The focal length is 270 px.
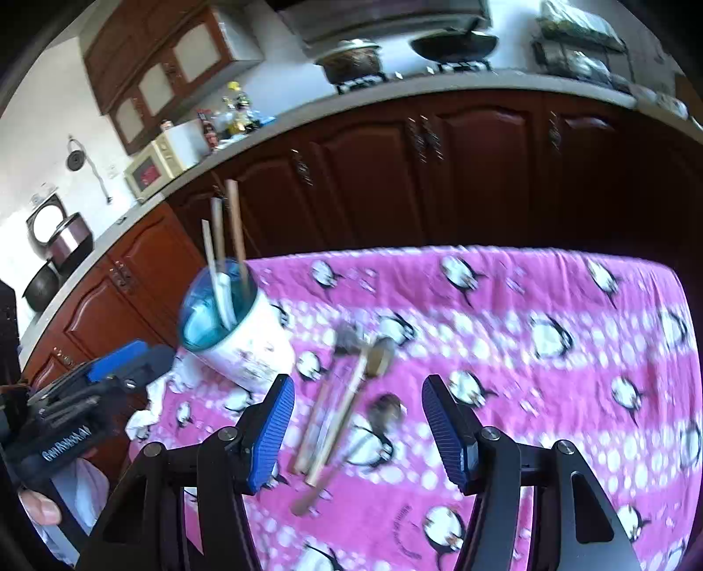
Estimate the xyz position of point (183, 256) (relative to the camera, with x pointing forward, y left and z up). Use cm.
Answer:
(114.4, 85.3, 27.8)

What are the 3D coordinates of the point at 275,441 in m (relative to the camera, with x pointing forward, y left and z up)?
(0.089, 0.029, -0.048)

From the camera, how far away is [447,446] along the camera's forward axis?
79 mm

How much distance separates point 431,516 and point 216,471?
200 millimetres

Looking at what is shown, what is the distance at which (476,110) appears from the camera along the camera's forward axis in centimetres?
54.8

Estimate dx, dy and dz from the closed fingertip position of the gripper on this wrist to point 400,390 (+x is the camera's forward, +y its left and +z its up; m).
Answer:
(0.143, -0.047, -0.045)

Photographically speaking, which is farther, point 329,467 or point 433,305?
point 433,305

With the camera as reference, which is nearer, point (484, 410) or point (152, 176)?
point (484, 410)

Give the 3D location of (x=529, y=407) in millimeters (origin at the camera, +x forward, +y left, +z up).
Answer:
(208, -167, -91)

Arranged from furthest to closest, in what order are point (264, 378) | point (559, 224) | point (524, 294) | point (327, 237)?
1. point (327, 237)
2. point (559, 224)
3. point (264, 378)
4. point (524, 294)

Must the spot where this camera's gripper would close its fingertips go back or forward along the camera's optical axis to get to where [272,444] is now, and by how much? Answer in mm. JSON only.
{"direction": "back", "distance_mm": 44}

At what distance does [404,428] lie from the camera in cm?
24.2

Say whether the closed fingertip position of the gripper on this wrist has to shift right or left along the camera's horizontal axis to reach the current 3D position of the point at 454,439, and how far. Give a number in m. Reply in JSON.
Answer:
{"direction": "right", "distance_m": 0.031}

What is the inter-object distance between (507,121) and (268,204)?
88.6cm

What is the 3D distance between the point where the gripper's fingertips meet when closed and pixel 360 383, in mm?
171

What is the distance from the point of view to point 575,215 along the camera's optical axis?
65.7 centimetres

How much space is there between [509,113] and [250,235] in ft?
3.574

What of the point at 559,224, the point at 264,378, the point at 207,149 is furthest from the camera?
the point at 207,149

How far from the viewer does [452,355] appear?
27.9cm

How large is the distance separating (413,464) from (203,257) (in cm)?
141.5

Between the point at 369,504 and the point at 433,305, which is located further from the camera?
the point at 433,305

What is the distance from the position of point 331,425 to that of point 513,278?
259mm

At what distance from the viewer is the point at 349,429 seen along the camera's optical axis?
0.850 ft

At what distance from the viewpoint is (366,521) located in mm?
186

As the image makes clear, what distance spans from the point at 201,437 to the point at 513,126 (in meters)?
1.000

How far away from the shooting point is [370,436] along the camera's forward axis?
0.809 feet

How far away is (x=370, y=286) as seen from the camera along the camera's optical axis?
0.354 metres
